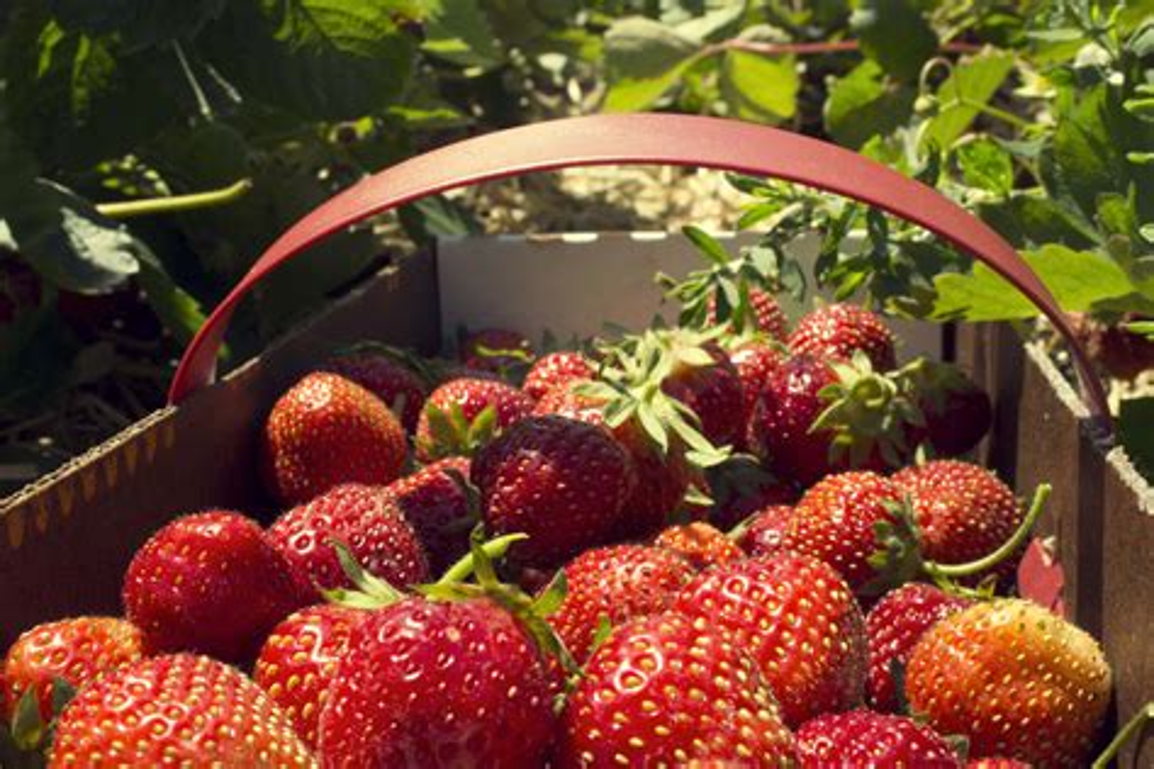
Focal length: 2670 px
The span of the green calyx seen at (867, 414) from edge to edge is three centimetres.
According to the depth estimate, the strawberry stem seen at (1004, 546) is fifty-eight centimetres from the camera.
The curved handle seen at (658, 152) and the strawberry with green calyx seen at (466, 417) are eleven centimetres apart.
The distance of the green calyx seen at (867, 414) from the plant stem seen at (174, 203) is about twenty-two centimetres.
